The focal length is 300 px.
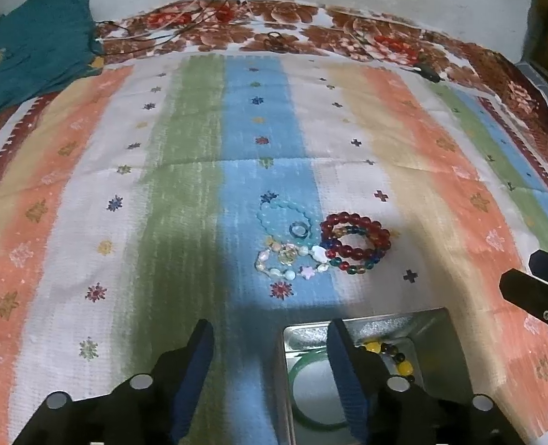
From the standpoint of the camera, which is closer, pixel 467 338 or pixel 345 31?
pixel 467 338

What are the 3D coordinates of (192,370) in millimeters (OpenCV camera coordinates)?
(-26, 47, 84)

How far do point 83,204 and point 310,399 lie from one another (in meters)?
0.335

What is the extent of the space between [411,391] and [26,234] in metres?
0.419

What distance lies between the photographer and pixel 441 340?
20.5 cm

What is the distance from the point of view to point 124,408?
5.8cm

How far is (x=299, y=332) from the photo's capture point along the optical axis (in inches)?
7.73

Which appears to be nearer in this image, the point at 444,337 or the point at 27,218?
the point at 444,337

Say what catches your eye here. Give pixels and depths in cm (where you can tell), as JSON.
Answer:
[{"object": "green bangle", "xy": [300, 415]}, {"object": "striped cloth", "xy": [176, 206], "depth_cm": 32.6}, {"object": "light-blue bead bracelet", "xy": [269, 217]}, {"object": "shallow metal tin", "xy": [433, 336], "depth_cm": 21.5}, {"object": "small ring", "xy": [299, 229]}, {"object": "pale shell-bead bracelet", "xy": [288, 261]}]

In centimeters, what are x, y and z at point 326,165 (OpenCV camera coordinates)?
(7.0, -7.6, 38.8)

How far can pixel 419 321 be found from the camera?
21.6 cm

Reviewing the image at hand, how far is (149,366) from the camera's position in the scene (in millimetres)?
213

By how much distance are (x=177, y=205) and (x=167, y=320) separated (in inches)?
5.43

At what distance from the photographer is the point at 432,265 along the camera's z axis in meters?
0.306

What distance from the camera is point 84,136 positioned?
1.327 ft

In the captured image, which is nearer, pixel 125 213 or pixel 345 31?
pixel 125 213

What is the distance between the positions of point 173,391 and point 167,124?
43.5 cm

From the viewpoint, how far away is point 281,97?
498 millimetres
